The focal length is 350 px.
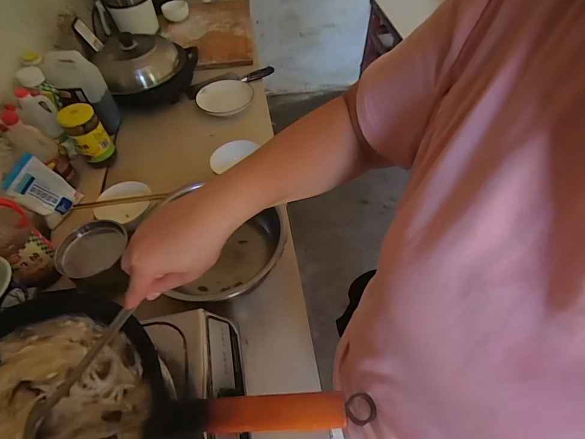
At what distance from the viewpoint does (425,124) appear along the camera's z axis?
0.911 feet

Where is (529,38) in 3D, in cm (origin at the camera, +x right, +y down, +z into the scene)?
(12.6, -9.6, 19.0)

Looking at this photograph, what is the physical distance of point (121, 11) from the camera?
134.2 centimetres

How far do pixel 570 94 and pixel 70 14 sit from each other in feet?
4.876

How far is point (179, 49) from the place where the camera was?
1.121 meters

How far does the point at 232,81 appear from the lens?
43.39 inches

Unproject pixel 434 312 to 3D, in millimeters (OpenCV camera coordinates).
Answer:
(95, 63, 239)

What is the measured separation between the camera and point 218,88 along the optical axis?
109.6 cm

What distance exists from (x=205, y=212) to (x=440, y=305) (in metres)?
0.196

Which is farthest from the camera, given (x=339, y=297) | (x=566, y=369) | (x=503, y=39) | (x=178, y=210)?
(x=339, y=297)

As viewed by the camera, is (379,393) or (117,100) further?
(117,100)

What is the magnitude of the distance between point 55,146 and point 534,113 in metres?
0.932

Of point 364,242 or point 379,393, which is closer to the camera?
point 379,393

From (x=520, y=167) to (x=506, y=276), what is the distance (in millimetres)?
61

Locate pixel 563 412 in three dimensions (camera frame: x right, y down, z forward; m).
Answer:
(0.134, 0.096, 0.178)

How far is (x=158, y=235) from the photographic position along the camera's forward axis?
0.954ft

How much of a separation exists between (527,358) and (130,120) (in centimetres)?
110.1

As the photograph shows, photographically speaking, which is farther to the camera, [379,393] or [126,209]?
[126,209]

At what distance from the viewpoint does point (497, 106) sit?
0.669 feet

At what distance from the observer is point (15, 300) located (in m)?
0.563

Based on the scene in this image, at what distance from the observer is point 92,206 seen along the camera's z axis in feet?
2.498

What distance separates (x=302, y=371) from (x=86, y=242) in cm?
50.5

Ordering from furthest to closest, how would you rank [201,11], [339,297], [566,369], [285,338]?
[201,11], [339,297], [285,338], [566,369]
